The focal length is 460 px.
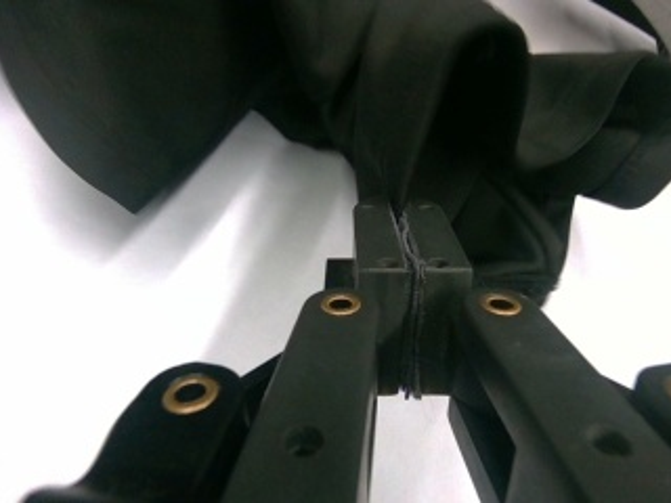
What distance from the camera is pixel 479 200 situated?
6.56 inches

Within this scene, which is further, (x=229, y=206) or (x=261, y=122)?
(x=261, y=122)

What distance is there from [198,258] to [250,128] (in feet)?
0.198

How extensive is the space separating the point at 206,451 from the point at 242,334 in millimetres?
84

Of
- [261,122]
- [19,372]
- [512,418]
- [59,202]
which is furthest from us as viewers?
[261,122]

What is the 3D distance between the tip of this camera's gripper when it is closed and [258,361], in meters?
0.053

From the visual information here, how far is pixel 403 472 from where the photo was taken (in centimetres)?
12.5

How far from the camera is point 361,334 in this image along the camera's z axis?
0.071 metres

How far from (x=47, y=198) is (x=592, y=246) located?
20.3cm

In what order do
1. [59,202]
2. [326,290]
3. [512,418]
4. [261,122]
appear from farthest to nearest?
[261,122], [59,202], [326,290], [512,418]

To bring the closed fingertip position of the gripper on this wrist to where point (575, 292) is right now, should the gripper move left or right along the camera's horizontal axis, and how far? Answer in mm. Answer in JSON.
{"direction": "right", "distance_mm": 78}

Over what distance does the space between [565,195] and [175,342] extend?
147 mm

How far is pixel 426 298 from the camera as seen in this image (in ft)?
0.279

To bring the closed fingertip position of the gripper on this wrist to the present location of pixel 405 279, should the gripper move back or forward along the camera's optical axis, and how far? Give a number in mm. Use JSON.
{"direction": "back", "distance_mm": 26}

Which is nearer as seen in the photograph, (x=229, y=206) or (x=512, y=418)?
(x=512, y=418)

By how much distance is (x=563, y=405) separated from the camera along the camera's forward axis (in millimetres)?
55

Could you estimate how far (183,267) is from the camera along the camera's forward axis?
14.2 centimetres

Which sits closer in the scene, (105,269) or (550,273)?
(105,269)

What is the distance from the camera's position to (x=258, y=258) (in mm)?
149

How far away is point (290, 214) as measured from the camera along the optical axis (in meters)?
0.161

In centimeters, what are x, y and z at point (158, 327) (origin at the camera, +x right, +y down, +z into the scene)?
(-5.0, 2.2, 13.0)

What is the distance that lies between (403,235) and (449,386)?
3.4 centimetres

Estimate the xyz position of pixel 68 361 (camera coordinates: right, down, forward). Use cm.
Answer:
(-6.9, 2.8, 12.1)

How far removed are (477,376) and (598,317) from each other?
0.397 ft

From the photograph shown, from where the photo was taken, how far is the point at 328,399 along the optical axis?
0.058 meters

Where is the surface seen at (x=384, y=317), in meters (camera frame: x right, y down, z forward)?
(0.010, 0.013, 0.087)

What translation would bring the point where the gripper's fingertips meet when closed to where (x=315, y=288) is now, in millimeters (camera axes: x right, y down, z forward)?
(-22, 10, 38)
